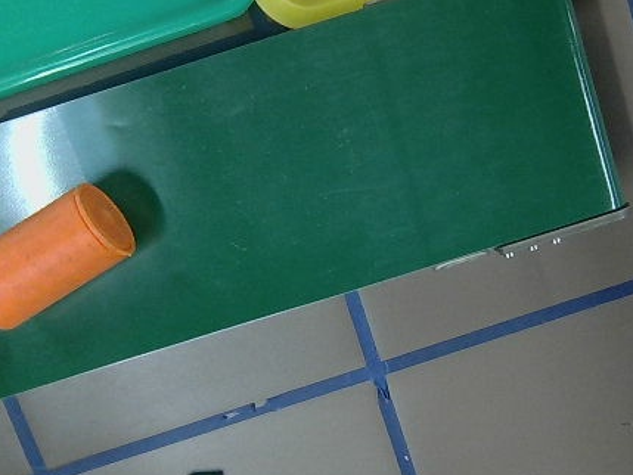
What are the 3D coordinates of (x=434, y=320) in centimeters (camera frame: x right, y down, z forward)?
(8.1, 5.8, 46.9)

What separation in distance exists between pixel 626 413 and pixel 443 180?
23.4 cm

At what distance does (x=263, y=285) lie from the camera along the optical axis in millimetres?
397

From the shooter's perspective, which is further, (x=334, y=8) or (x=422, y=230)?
(x=334, y=8)

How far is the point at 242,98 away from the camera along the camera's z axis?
0.39 m

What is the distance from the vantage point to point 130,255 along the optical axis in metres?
0.40

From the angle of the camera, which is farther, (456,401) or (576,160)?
(456,401)

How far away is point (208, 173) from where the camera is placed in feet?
1.29

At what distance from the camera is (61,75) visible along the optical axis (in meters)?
0.43

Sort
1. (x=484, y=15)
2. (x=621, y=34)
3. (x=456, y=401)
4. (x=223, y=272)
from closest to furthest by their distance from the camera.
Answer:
1. (x=484, y=15)
2. (x=223, y=272)
3. (x=621, y=34)
4. (x=456, y=401)

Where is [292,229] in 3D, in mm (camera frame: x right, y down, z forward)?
(-13, -5, 392)

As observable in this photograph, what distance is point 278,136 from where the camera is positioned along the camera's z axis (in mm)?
387

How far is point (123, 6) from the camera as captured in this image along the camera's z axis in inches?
17.53

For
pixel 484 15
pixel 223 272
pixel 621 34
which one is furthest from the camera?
pixel 621 34

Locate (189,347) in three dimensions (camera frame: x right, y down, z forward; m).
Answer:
(-0.086, 0.075, 0.480)

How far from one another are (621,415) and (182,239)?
1.071ft

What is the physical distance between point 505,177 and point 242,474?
11.02 inches

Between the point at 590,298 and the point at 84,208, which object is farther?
the point at 590,298

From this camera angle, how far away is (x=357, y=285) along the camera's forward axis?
0.39 m

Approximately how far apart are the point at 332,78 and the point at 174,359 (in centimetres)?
22.5

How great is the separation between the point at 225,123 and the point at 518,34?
17.0 cm

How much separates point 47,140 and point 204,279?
4.57 inches

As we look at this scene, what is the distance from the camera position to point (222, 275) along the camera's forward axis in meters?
0.40
